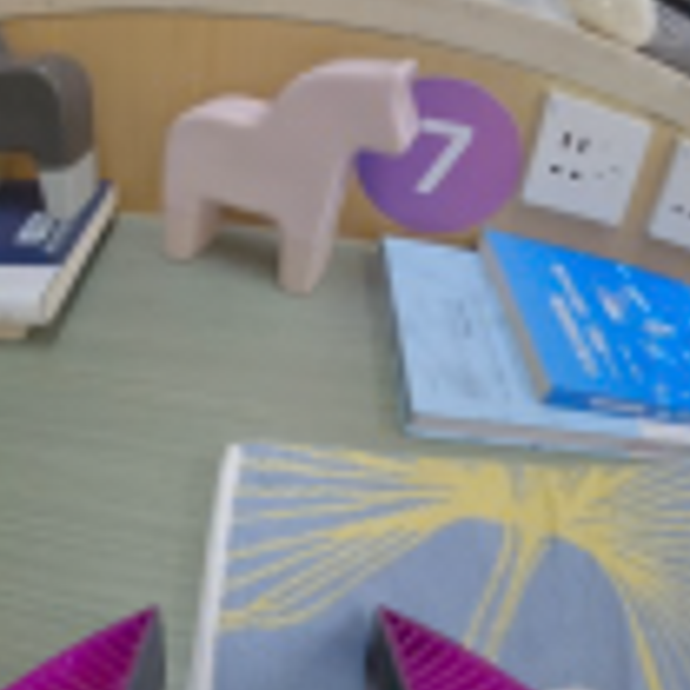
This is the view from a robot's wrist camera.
what depth is the point at (520, 613) at
Answer:
20.4 centimetres
Which object has the greater depth, the point at (208, 361) or the point at (467, 315)?
Answer:
The point at (467, 315)
Which of the two, the point at (593, 49) or the point at (553, 507), is further from the camera?
Answer:
The point at (593, 49)
In this picture, how far from the camera is the point at (202, 335)?
Answer:
31.6 centimetres
